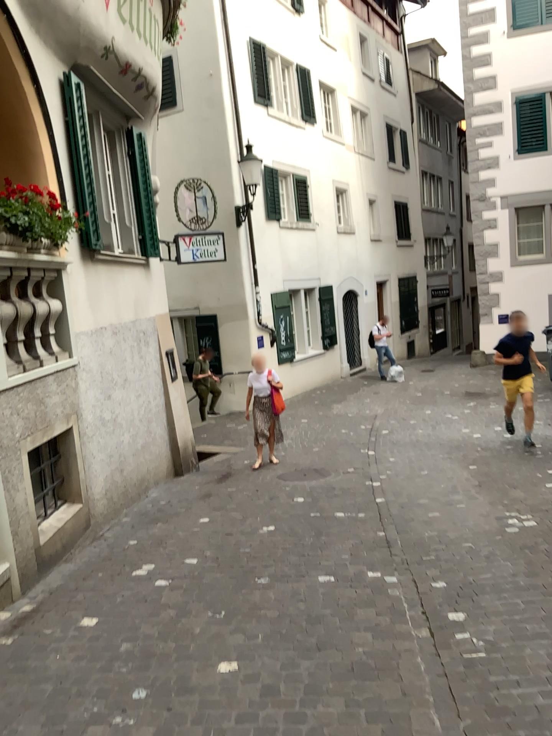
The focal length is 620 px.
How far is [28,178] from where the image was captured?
4980 mm

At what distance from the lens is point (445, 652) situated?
3082 mm

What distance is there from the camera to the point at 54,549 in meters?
4.84

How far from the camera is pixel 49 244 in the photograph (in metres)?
4.64

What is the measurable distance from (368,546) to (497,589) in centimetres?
118

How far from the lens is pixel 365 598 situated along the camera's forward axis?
3820 millimetres

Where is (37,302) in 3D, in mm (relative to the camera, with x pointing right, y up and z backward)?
(-1829, 488, -4695)

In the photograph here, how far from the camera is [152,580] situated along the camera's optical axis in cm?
425

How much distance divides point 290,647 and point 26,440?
2.42 meters

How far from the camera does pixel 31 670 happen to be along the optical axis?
310 centimetres

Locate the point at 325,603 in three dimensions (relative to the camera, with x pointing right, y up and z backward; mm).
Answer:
(292, -1457, -3768)

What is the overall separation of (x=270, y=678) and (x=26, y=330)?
119 inches

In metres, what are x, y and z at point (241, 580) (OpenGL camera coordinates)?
(-0.24, -1.46, -4.20)

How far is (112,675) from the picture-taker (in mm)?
3012

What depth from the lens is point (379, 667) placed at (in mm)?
2990
